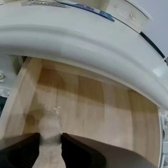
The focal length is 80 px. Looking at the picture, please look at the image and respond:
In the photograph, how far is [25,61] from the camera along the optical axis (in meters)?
0.089

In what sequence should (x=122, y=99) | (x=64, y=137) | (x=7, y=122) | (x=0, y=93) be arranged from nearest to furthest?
(x=7, y=122), (x=64, y=137), (x=0, y=93), (x=122, y=99)

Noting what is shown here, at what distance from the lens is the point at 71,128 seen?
0.140m

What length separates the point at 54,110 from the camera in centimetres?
14.3

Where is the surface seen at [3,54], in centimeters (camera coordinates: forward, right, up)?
(6.9, -10.5, 4.8)

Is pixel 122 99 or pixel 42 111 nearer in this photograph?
pixel 42 111

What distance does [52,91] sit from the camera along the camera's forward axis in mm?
159

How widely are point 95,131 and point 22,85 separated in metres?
0.165

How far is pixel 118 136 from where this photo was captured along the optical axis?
0.174 meters

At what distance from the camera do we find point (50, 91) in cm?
15.8

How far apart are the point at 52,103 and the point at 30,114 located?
0.051 meters

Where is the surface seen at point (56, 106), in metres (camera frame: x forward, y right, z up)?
(0.149, -0.054, -0.045)

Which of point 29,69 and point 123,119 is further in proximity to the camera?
point 123,119

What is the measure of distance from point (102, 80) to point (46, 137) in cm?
19.4

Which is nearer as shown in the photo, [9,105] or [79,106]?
[9,105]

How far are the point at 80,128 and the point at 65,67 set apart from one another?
145 mm

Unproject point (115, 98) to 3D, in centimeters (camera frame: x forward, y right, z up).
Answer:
(22.3, 8.7, -3.7)

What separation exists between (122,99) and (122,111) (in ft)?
0.115

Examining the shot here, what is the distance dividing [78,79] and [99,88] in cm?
6.0

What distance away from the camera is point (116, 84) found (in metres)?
0.243

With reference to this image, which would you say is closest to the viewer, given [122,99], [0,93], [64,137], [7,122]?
[7,122]

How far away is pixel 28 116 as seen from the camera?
0.115m

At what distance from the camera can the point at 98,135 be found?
0.510 feet
